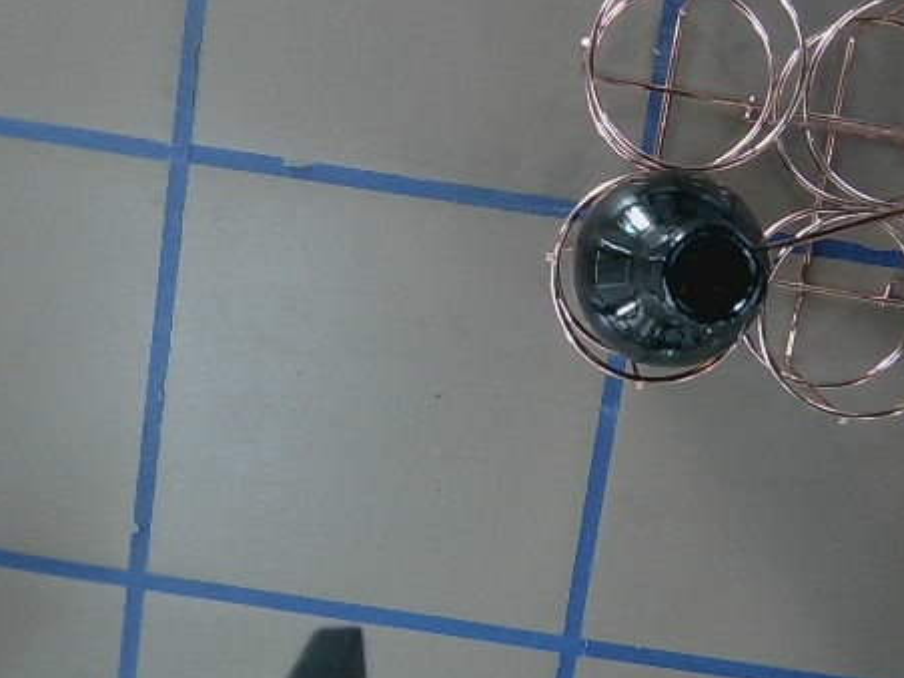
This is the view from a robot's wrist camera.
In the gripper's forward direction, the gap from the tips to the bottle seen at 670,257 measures 8.4 cm.
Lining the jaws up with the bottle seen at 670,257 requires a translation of 1.2 cm right and 6.2 cm up.
